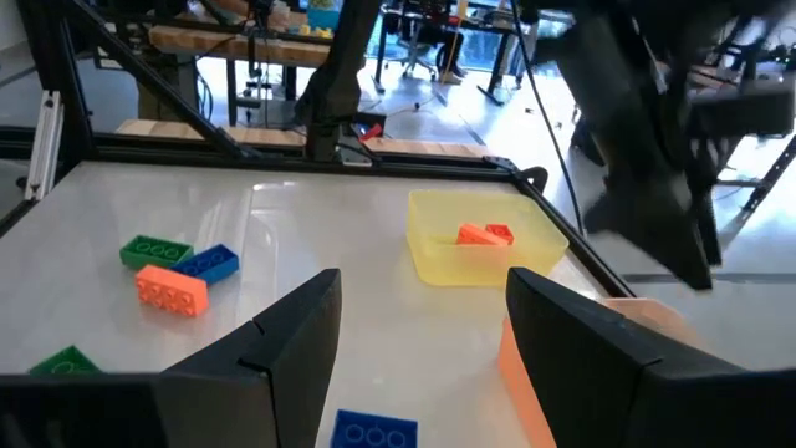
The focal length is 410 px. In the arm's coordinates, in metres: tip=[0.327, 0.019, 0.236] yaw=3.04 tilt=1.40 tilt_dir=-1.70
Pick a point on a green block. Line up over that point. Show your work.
Green block: at (147, 250)
Spot straight below the gripper: below the image
Offset right in the image: about -0.248 m
Offset up in the image: about 0.267 m
Image right, in the arm's axes = (cos(yaw), sin(yaw)) = (cos(3.04), sin(3.04)) = (-0.995, 0.101)
Image up, in the arm's axes = (-sin(yaw), cos(yaw)) = (-0.101, -0.995)
Move = offset right * image right + offset up * image up = -0.248 * (-0.995, 0.101) + 0.267 * (-0.101, -0.995) = (0.220, -0.291) m
Target = tip + move = (0.327, 0.019) + (0.220, -0.291) = (0.547, -0.272) m
Length of the move = sqrt(0.220^2 + (-0.291)^2) = 0.365 m
Lined up before moving (within 0.02 m)? 0.365 >= 0.02, so no
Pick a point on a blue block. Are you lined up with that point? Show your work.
Blue block: at (363, 429)
Spot straight below the gripper: below the image
Offset right in the image: about -0.003 m
Offset up in the image: about 0.097 m
Image right, in the arm's axes = (cos(yaw), sin(yaw)) = (cos(3.04), sin(3.04)) = (-0.995, 0.101)
Image up, in the arm's axes = (-sin(yaw), cos(yaw)) = (-0.101, -0.995)
Move = offset right * image right + offset up * image up = -0.003 * (-0.995, 0.101) + 0.097 * (-0.101, -0.995) = (-0.007, -0.097) m
Target = tip + move = (0.327, 0.019) + (-0.007, -0.097) = (0.320, -0.078) m
Length of the move = sqrt((-0.007)^2 + (-0.097)^2) = 0.097 m
Lined up (within 0.02 m)? 0.097 >= 0.02, so no
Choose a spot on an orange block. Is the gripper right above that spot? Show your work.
Orange block: at (172, 291)
Spot straight below the gripper: below the image
Offset right in the image: about -0.194 m
Offset up in the image: about 0.206 m
Image right, in the arm's axes = (cos(yaw), sin(yaw)) = (cos(3.04), sin(3.04)) = (-0.995, 0.101)
Image up, in the arm's axes = (-sin(yaw), cos(yaw)) = (-0.101, -0.995)
Move = offset right * image right + offset up * image up = -0.194 * (-0.995, 0.101) + 0.206 * (-0.101, -0.995) = (0.172, -0.225) m
Target = tip + move = (0.327, 0.019) + (0.172, -0.225) = (0.499, -0.206) m
Length of the move = sqrt(0.172^2 + (-0.225)^2) = 0.283 m
Lined up (within 0.02 m)? 0.283 >= 0.02, so no
